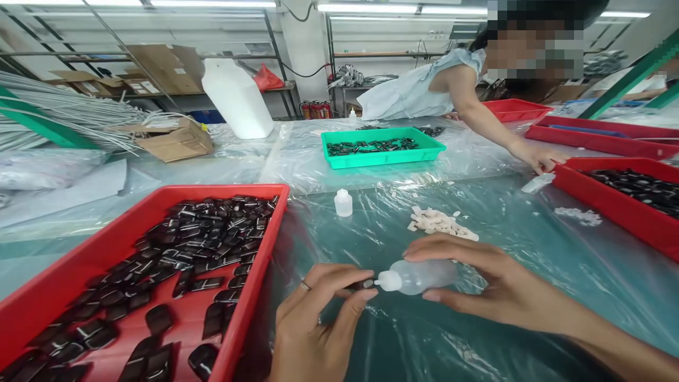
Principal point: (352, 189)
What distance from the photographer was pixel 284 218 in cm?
35.2

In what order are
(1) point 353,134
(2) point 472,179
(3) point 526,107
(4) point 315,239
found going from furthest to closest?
(3) point 526,107, (1) point 353,134, (2) point 472,179, (4) point 315,239

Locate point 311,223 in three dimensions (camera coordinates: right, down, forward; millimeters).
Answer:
(-83, 91, 336)

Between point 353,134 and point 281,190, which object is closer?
point 281,190

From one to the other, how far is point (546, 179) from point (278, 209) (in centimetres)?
59.1

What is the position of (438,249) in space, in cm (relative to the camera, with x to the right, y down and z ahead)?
(8.2, 7.4, 15.6)

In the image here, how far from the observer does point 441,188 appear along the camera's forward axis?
1.392ft

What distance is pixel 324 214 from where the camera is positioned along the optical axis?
1.164ft

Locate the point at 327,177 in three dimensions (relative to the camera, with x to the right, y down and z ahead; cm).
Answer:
(-6.9, -4.6, 46.7)

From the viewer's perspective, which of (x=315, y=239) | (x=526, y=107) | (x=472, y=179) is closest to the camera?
(x=315, y=239)

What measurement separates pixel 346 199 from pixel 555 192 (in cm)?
52.6

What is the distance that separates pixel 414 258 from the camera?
6.36 inches

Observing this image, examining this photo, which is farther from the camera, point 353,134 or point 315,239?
point 353,134

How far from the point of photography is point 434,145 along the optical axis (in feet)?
1.732

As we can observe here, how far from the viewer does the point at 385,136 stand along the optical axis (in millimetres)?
678

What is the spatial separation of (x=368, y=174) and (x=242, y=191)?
0.318 meters

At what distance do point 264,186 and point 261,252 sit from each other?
19.5 cm

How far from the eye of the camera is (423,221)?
316mm

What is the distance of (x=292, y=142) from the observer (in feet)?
2.201

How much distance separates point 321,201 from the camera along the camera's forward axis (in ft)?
1.268

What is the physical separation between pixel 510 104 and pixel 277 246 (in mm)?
1242

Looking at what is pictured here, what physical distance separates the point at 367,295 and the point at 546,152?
0.635 m

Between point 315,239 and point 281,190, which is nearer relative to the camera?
point 315,239
